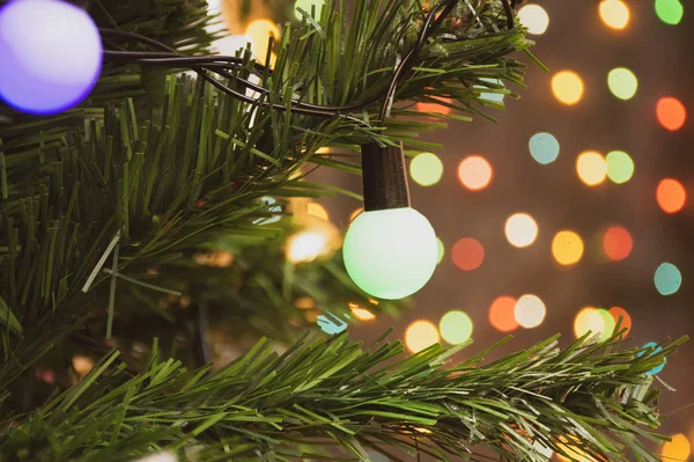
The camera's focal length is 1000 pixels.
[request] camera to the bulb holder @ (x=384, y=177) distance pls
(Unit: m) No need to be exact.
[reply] Around 0.24m.
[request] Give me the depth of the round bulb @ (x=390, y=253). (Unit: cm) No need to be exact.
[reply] Around 23cm.
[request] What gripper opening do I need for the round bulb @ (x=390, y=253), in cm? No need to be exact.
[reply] Around 2cm.
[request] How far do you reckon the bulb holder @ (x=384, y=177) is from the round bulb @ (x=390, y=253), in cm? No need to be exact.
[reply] Around 2cm.
